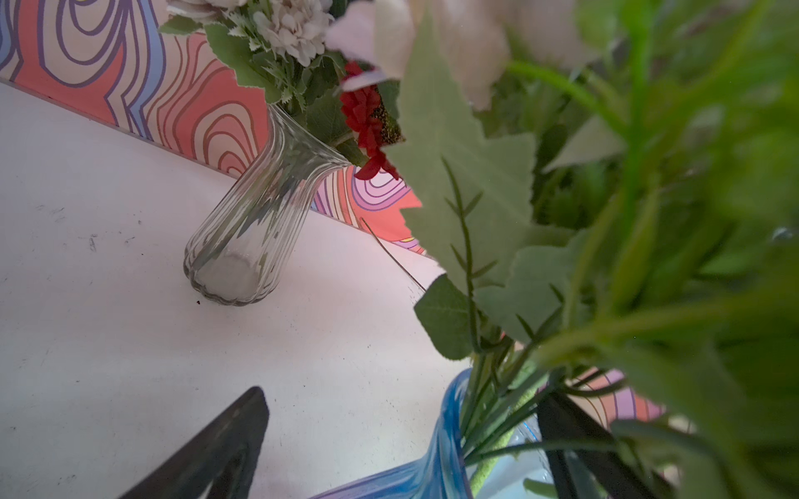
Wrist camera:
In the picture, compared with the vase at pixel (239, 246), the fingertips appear lower.
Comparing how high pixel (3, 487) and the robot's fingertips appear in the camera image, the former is lower.
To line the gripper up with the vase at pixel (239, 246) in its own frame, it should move 168 mm left and 45 mm down.
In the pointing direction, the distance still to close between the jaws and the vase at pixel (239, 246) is 198 mm.
